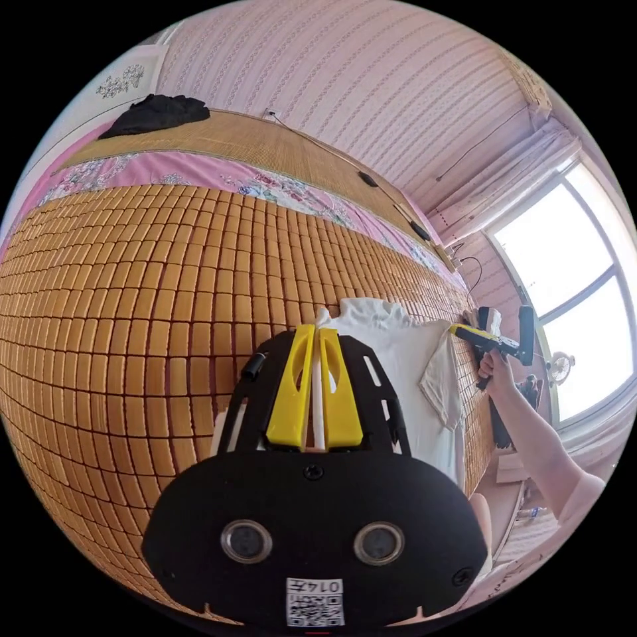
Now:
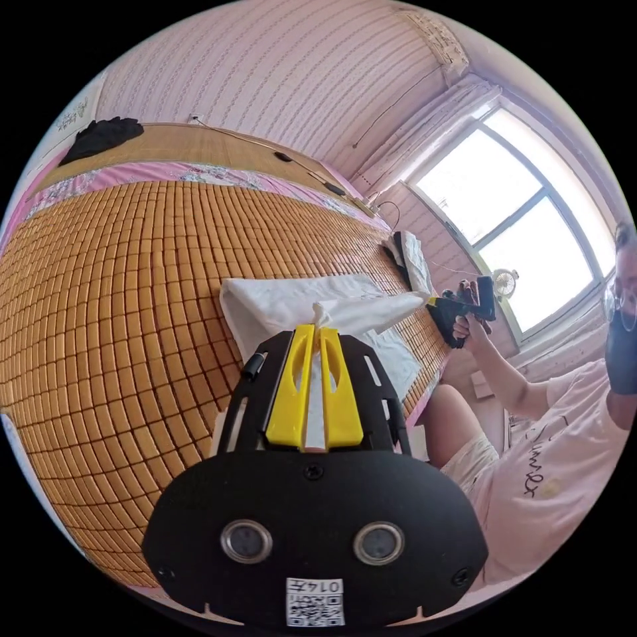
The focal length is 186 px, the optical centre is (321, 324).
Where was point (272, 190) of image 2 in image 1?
[361, 230]
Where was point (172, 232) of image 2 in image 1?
[210, 307]
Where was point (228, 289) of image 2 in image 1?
hidden
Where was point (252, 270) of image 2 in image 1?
hidden
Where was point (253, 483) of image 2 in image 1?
on the gripper
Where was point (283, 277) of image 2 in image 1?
hidden
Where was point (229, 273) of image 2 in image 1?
hidden
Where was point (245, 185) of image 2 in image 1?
[329, 216]
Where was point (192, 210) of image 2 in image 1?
[250, 255]
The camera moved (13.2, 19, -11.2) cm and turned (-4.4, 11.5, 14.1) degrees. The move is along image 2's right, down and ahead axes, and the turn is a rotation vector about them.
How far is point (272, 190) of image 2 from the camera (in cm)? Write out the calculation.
Same point in image 1: (361, 230)
Lens distortion: too large to triangulate
Depth by eye ≈ 58.9 cm
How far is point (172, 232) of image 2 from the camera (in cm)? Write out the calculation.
Same point in image 1: (210, 307)
Lens distortion: too large to triangulate
Depth by eye ≈ 28.1 cm
